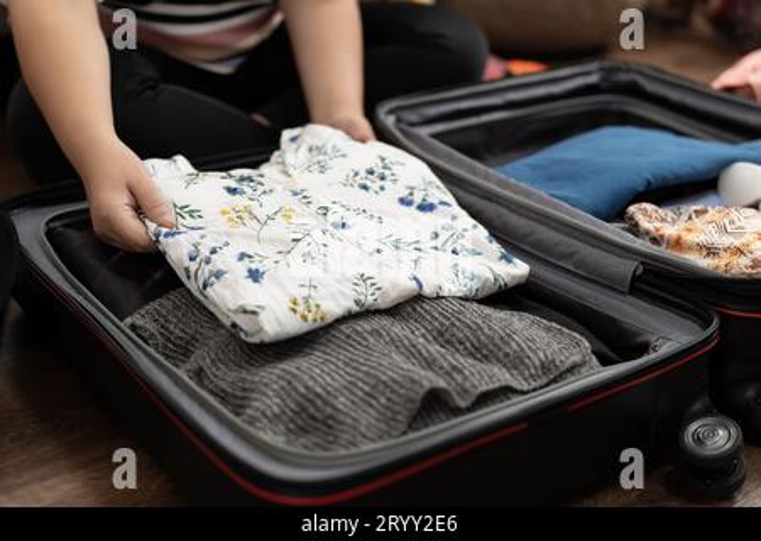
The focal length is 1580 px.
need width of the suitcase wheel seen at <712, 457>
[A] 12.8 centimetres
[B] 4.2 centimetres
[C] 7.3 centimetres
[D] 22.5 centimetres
B

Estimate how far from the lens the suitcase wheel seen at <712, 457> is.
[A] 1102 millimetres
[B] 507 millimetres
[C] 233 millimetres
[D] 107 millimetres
A

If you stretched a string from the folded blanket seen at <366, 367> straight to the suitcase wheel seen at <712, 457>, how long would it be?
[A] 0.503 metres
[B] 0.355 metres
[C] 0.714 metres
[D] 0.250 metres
D

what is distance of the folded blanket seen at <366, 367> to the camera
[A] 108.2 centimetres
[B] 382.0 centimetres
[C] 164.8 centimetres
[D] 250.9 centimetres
A

